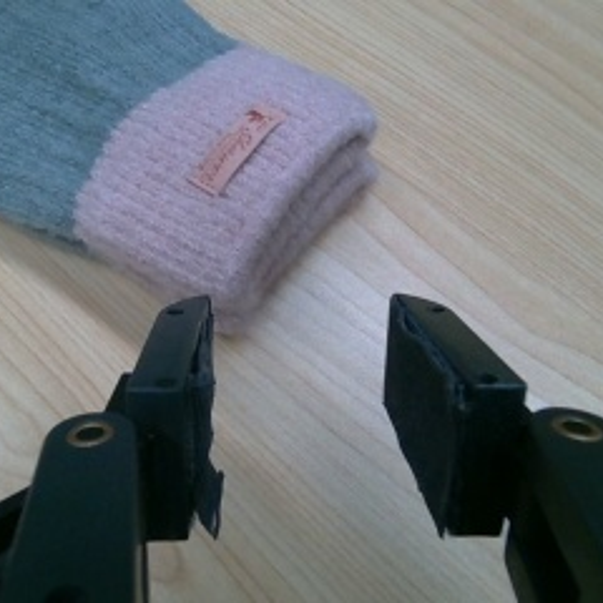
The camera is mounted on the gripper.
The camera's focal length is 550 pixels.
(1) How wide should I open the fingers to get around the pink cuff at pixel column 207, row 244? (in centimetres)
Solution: about 7.7 cm
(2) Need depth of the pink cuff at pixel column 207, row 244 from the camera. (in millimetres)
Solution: about 135 mm
